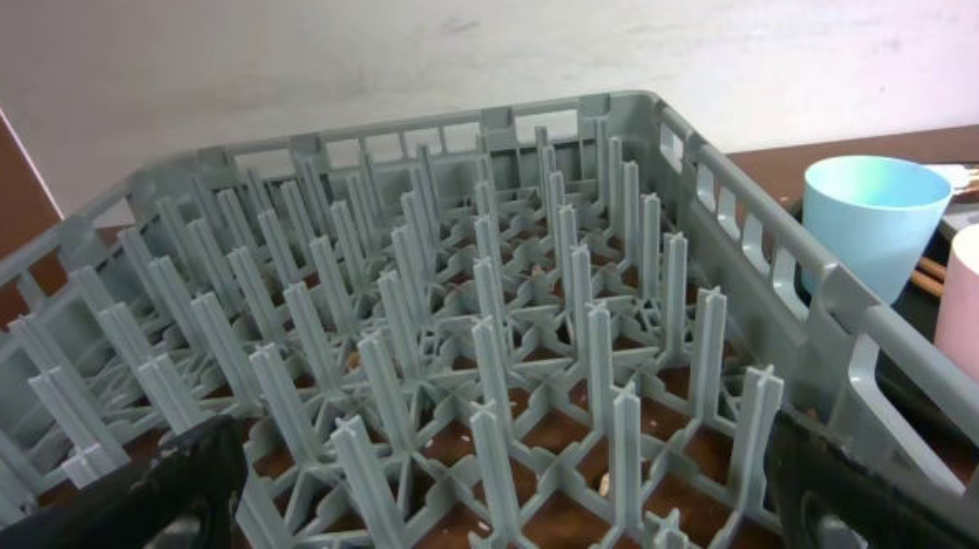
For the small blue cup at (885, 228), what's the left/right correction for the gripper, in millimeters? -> 216 millimeters right.
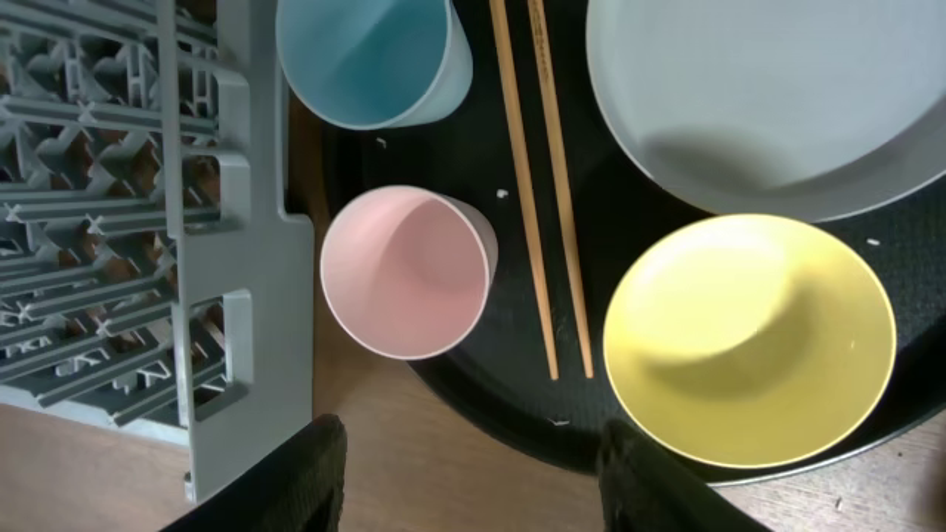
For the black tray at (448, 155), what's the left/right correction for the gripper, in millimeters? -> 13 millimeters left.
